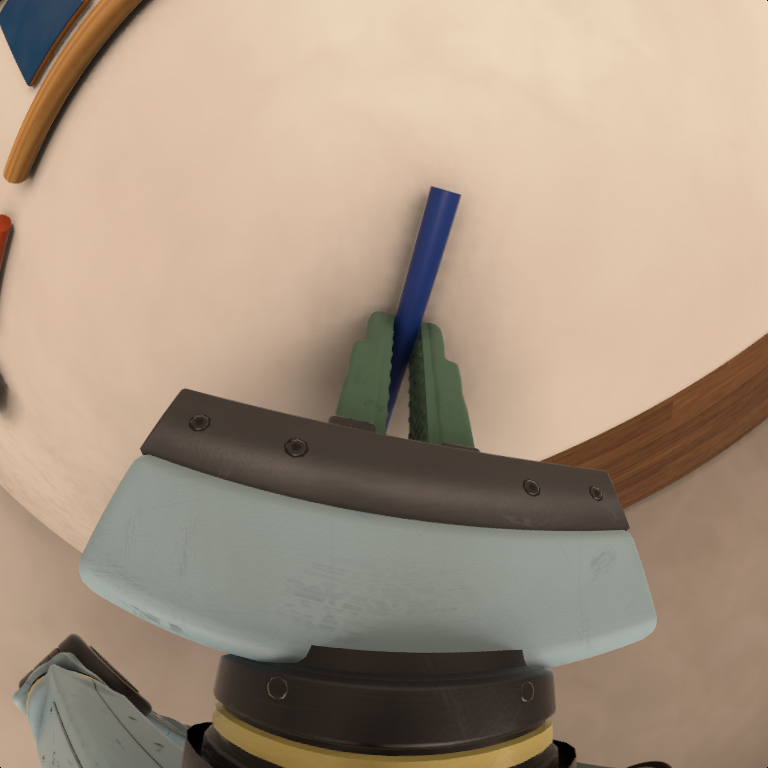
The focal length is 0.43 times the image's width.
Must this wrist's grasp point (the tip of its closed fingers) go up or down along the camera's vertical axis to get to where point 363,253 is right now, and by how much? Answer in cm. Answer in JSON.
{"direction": "up", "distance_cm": 3.4}

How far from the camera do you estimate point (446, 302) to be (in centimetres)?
14.7

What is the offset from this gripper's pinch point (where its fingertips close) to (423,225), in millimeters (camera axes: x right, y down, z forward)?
(6, -37, -39)

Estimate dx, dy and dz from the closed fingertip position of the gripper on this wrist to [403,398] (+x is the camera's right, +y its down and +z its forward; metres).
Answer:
(0.003, 0.031, 0.032)

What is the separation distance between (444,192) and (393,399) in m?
0.10

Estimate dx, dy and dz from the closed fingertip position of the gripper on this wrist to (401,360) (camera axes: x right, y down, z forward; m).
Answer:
(-0.001, 0.012, -0.005)

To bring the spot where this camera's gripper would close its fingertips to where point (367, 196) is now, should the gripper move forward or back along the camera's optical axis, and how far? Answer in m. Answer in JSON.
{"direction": "back", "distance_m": 0.032}

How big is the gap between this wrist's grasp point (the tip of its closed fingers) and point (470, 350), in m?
0.04

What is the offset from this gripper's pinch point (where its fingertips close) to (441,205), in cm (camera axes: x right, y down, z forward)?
(1.2, -4.2, -4.7)

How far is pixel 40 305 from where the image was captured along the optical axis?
0.14 m

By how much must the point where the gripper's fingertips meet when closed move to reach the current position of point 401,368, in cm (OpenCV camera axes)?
(0.0, 1.5, -0.2)

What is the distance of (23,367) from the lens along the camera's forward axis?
17.5 cm

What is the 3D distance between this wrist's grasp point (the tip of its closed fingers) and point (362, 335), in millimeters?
21

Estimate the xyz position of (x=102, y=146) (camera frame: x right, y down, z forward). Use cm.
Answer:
(-14.3, -12.0, 8.9)

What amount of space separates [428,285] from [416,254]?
0.044 feet

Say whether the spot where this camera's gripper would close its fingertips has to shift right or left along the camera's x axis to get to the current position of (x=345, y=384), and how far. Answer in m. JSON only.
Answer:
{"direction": "left", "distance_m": 0.020}

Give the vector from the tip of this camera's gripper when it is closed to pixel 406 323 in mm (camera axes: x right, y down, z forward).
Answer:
(1, -3, -17)

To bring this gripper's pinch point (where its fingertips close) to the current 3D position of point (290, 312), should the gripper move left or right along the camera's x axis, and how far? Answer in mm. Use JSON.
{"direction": "left", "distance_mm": 54}

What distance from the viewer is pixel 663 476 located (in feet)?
4.98
